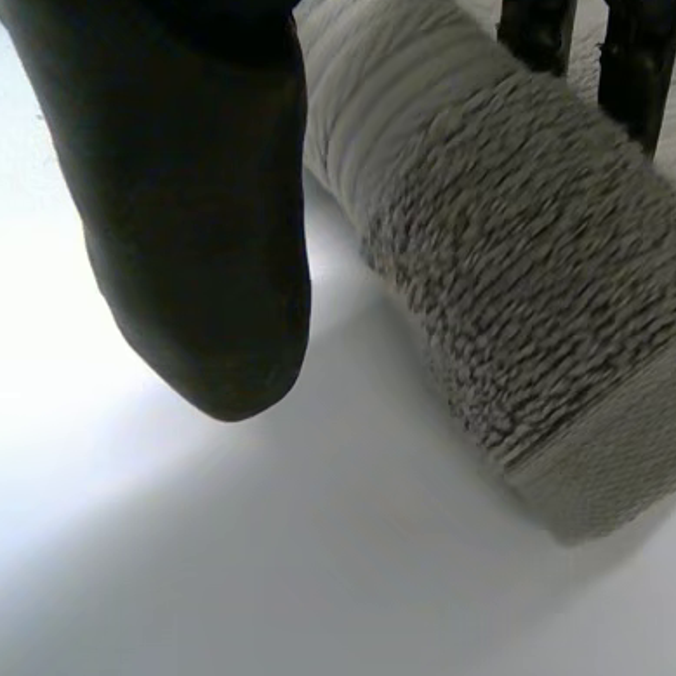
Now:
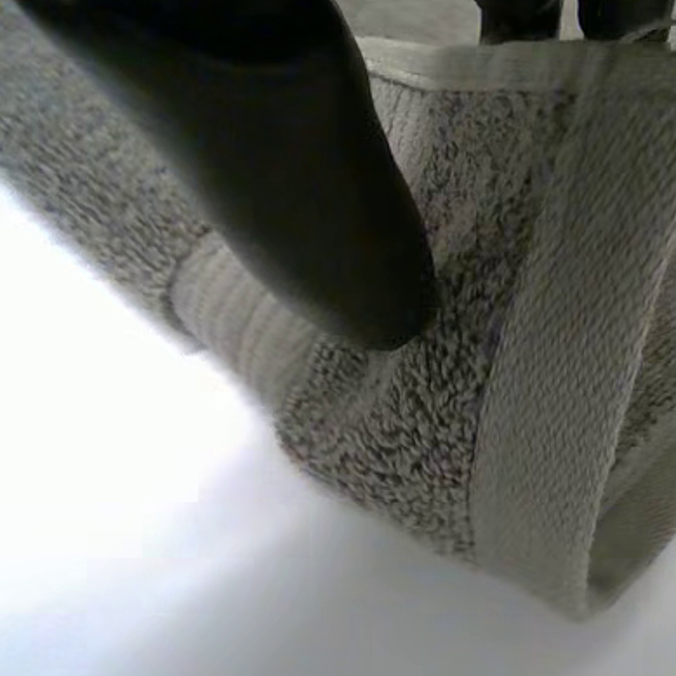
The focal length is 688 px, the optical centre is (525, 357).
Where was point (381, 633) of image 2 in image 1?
[286, 654]
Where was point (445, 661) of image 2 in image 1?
out of view
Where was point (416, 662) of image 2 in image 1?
out of view
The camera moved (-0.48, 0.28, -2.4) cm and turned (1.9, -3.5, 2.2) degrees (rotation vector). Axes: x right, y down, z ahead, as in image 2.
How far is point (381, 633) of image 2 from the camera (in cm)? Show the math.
Match in image 1: (286, 654)
Lens distortion: small
Without the rotation = (286, 654) rotated by (-1.9, 3.5, -2.2) degrees = (341, 684)
Shift in y = 684 - 633 = 51 px
Pixels from centre = 684 - 357 = 327 px
Depth = (focal length * move down - pixels from centre * move ahead) / shift = (688 * 0.28 - 327 * (-2.4)) / 51 = (192.64 - (-784.8)) / 51 = 977.44 / 51 = 19.2 cm
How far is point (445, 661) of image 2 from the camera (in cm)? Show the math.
Match in image 1: out of view, so can't triangulate
Depth ≈ 19.1 cm
